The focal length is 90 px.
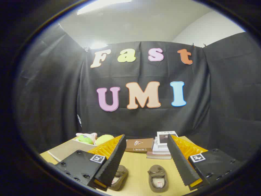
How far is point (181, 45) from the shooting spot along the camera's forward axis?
0.927m

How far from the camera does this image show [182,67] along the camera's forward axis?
2.990 ft

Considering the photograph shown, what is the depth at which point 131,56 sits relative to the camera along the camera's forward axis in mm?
1100

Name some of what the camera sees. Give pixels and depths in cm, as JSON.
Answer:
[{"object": "wooden table", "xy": [138, 166], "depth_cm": 38.6}, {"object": "brown book", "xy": [138, 145], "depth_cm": 58.2}]

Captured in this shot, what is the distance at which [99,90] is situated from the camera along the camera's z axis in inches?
45.21

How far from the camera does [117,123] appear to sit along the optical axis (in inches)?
41.35

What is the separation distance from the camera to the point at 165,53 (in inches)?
38.87

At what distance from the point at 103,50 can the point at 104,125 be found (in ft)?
4.286

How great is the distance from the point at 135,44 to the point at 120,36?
540 millimetres

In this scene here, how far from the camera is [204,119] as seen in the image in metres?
0.758

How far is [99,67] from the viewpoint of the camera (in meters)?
1.199

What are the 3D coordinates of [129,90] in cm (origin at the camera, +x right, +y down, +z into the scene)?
(-1.0, -10.6, 106.3)

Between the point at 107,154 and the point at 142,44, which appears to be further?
the point at 142,44

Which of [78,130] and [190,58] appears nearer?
[190,58]

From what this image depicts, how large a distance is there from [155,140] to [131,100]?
1.906ft

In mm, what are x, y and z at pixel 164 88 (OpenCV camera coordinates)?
(384, -134, 958)

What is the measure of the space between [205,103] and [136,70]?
971 millimetres
